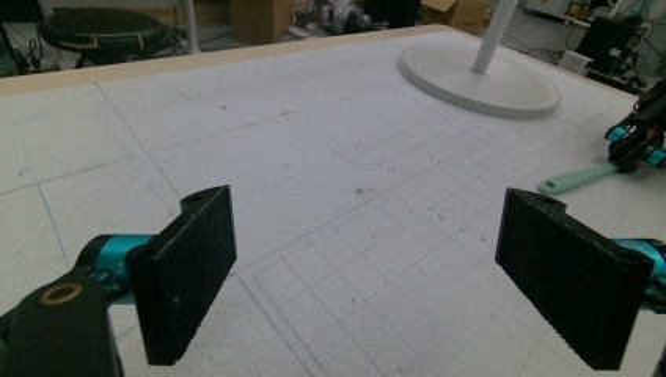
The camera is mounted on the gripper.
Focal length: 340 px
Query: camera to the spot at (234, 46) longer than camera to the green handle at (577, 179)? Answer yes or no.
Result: Yes
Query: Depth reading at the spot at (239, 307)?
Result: 16.6 centimeters
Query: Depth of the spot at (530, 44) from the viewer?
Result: 333.2 centimeters
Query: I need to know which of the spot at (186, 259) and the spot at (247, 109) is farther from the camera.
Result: The spot at (247, 109)
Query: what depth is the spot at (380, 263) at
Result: 19.9 centimeters
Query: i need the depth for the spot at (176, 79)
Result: 34.2 centimeters
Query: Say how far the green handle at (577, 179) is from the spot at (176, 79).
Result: 38.5 centimeters
